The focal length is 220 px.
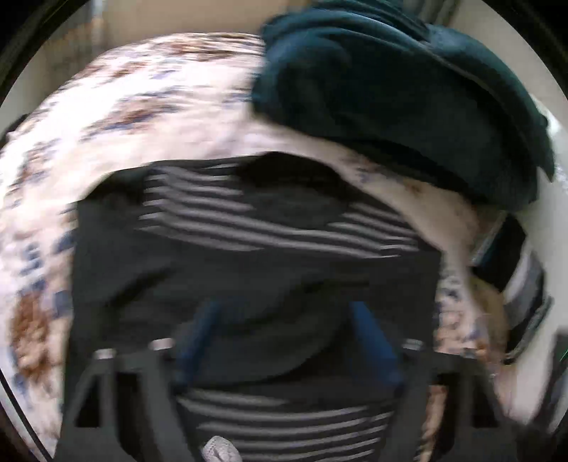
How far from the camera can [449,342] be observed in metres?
0.248

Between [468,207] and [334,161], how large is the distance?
0.389 meters

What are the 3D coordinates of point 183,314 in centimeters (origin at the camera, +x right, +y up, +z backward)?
(-10.7, -7.5, -18.5)

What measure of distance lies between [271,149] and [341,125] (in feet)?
0.374

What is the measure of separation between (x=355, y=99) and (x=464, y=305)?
0.392 m

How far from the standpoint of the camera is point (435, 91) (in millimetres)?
207

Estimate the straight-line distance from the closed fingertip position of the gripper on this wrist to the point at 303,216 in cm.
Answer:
15.3

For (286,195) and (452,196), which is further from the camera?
(452,196)

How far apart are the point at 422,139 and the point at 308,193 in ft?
0.683

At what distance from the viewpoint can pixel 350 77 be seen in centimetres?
23.4

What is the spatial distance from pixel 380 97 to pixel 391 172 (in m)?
0.153

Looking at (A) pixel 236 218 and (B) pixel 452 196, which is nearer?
(A) pixel 236 218

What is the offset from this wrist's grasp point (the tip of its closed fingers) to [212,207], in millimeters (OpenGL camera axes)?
(-94, 72, -114)

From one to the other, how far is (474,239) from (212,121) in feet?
1.941

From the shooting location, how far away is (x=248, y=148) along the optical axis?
303mm

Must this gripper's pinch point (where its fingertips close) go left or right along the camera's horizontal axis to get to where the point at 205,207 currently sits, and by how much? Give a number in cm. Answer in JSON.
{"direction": "left", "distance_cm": 10.3}

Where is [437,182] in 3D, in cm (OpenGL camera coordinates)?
(29.0, 11.1, -34.6)

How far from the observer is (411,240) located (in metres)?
0.301

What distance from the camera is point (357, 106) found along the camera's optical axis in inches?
10.33

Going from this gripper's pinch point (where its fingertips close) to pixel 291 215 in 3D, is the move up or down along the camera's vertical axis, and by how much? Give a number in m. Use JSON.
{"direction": "up", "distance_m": 0.064}

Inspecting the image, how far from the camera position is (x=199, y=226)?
0.762 feet

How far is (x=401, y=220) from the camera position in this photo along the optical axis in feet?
1.025

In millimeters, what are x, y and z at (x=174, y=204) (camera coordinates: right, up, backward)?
(-143, 43, -235)

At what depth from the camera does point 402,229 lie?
30.5 cm

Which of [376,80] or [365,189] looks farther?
[365,189]
